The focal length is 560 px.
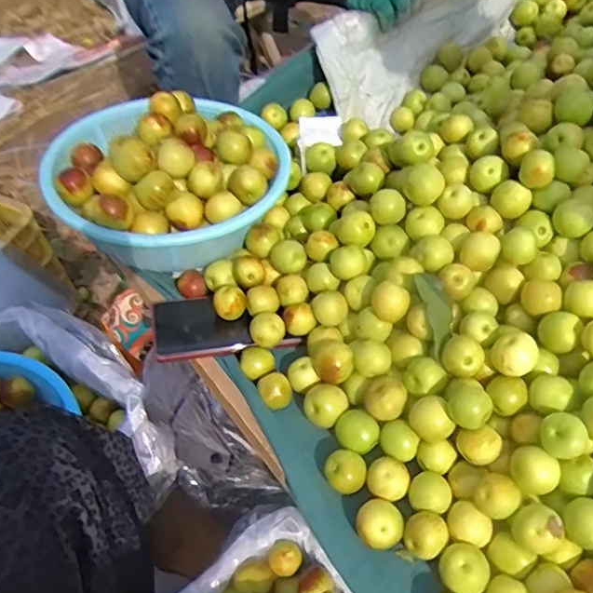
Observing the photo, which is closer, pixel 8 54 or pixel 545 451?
pixel 545 451

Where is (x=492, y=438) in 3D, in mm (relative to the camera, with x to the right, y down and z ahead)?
(164, 118, 468)

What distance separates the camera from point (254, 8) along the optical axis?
1.11m

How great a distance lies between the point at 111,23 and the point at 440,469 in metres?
2.00

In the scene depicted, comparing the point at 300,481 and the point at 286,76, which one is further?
the point at 286,76

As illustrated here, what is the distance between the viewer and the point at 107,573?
1.472 ft

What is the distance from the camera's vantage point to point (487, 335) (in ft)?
1.69

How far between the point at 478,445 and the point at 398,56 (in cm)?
57.6

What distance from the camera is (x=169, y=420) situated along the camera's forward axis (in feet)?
2.22

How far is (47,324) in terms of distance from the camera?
0.77 metres

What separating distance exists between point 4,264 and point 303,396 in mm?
478

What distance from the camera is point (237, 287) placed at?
59.0 cm

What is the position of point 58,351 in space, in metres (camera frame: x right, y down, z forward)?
(-0.319, 0.073, 0.750)

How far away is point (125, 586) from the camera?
1.701 feet

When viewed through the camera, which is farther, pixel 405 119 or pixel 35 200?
pixel 35 200

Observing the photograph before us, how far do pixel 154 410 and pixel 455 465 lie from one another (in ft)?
1.18

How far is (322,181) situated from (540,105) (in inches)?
9.95

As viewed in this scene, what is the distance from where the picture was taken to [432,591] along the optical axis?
451mm

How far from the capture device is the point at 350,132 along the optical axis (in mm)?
721

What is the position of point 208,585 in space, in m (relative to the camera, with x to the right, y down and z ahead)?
(-0.089, 0.294, 0.572)

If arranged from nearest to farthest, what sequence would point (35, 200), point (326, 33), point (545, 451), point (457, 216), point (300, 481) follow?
point (545, 451), point (300, 481), point (457, 216), point (326, 33), point (35, 200)

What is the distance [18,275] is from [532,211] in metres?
0.66

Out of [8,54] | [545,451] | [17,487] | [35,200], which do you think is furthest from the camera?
[8,54]
